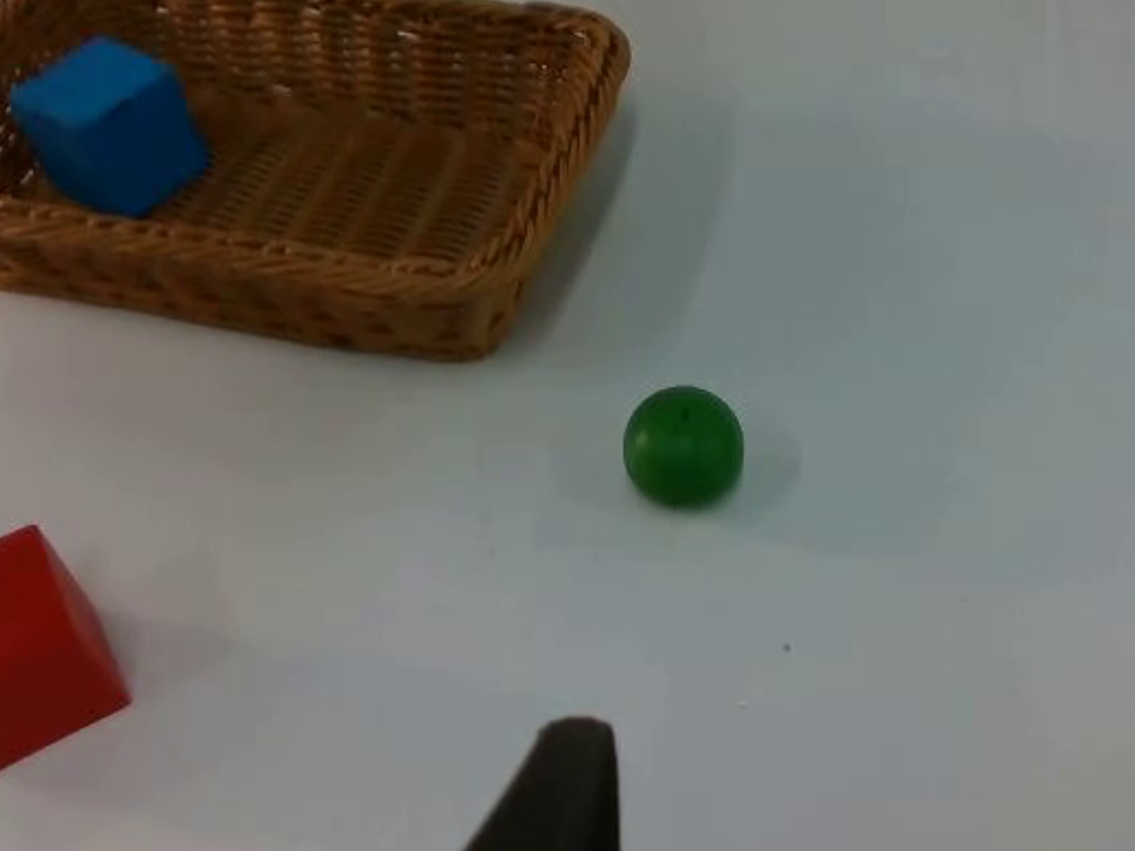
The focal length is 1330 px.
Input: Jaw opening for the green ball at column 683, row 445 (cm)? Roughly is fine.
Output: My estimate is 4 cm.
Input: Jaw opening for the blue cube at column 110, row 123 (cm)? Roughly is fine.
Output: My estimate is 7 cm.
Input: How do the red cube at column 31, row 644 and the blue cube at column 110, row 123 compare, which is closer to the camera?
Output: Going with the red cube.
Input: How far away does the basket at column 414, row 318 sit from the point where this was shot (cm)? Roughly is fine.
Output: The depth is 50 cm.
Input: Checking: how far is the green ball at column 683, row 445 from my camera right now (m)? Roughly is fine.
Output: 0.46 m from the camera.
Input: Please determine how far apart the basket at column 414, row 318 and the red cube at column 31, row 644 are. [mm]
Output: roughly 177 mm
